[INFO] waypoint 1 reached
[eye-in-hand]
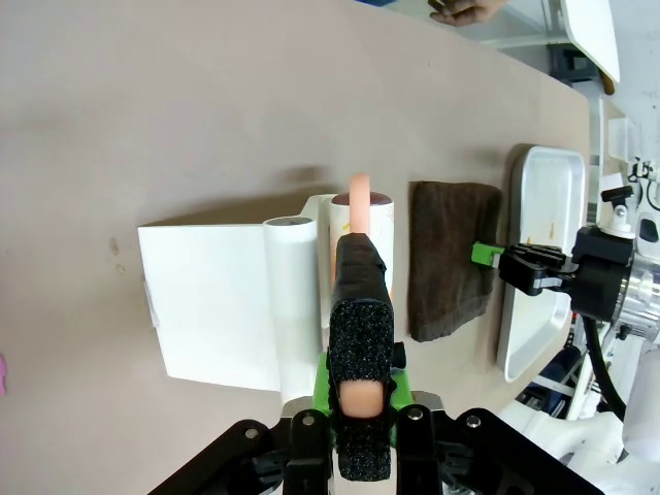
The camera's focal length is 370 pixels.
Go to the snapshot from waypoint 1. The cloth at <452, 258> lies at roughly 15 inches from the camera.
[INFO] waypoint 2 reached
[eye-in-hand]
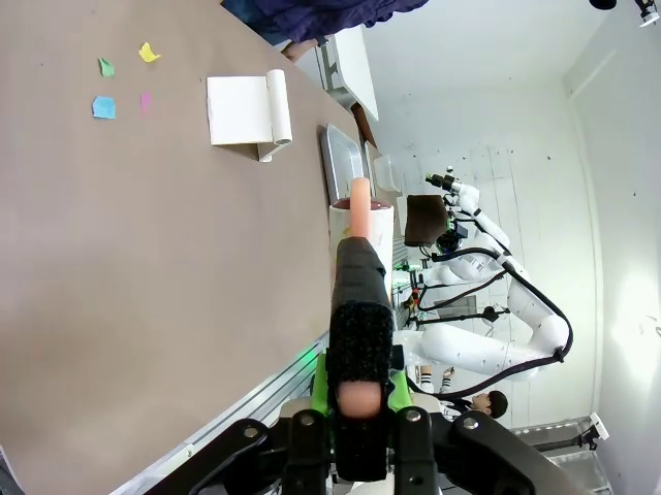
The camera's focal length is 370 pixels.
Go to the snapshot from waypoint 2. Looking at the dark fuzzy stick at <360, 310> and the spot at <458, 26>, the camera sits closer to the dark fuzzy stick at <360, 310>.
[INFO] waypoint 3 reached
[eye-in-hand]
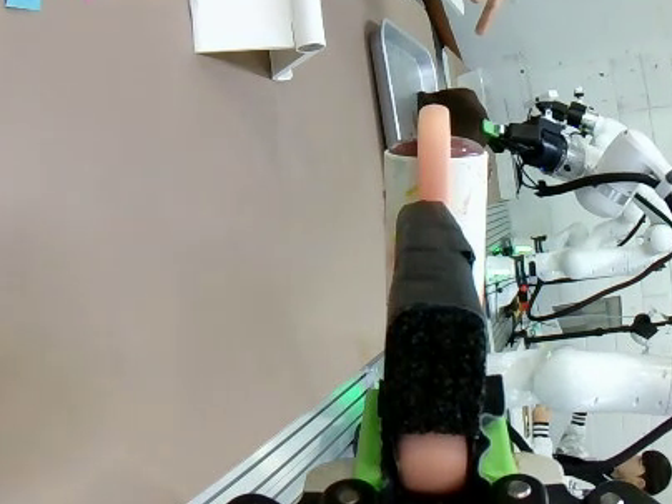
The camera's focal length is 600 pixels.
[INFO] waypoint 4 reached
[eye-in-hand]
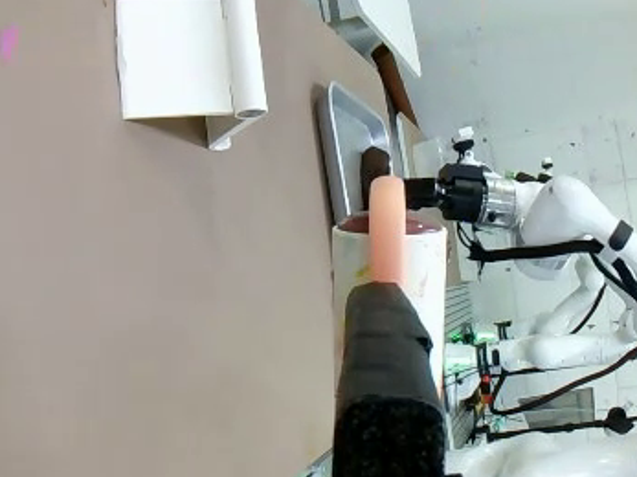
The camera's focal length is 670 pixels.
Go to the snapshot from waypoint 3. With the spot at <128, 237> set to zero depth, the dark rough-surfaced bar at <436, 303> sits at -12 inches.
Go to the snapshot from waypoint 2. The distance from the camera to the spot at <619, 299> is 103 inches.
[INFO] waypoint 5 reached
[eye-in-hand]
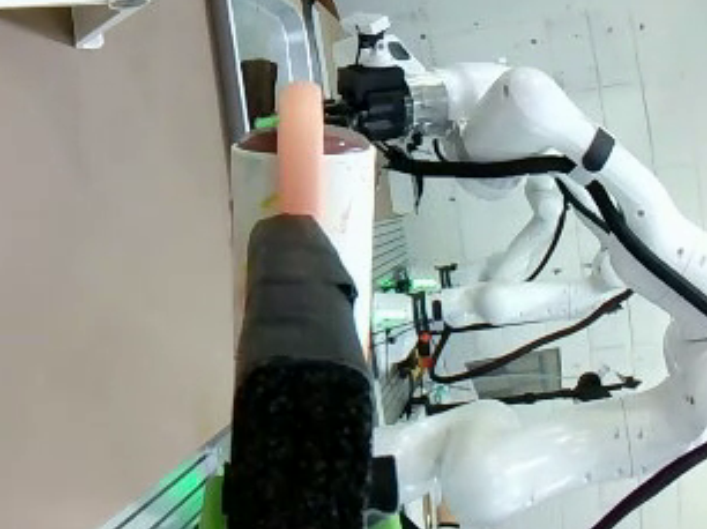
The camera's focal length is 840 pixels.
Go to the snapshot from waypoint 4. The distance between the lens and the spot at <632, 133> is 136 inches.
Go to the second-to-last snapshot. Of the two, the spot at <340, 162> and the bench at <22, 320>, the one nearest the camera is the bench at <22, 320>.
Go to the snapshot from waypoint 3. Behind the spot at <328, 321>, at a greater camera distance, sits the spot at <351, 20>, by 5 inches.
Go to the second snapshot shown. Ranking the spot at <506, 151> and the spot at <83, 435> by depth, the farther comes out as the spot at <506, 151>.
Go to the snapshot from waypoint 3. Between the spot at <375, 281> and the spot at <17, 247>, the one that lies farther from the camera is the spot at <375, 281>.
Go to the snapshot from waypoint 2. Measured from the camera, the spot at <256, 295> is 22 inches away.
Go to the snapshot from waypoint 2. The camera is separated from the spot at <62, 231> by 11 inches.
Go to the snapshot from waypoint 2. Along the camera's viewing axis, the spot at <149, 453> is 13 inches out.
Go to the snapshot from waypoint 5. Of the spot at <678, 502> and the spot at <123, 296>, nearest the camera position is the spot at <123, 296>.
